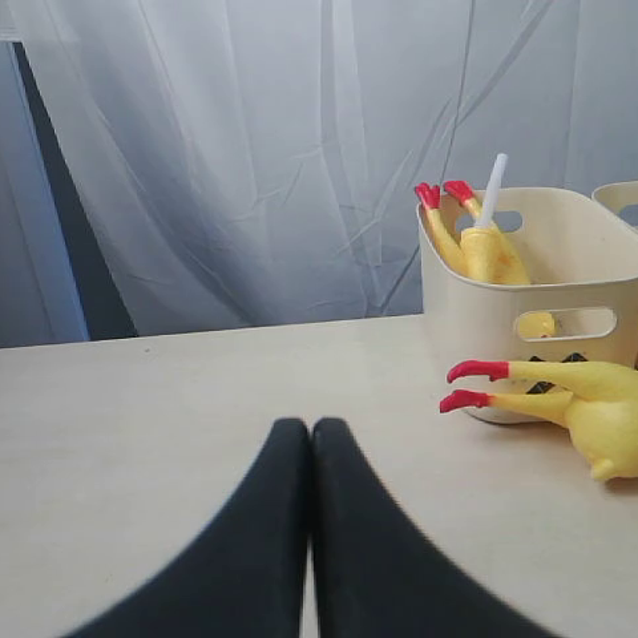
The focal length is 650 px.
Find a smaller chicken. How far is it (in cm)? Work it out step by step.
Position in the image: (636, 424)
Edge pixels: (585, 457), (586, 362)
Span in pixels = √((586 - 585)² + (457 - 362)²) = 95 px
Actual span ≈ 7.4 cm
Distance = focal length × actual span / span in pixels = 650 × 7.4 / 95 = 50.6 cm
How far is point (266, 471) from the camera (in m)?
0.094
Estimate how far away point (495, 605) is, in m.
0.065
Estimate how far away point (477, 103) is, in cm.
81.3
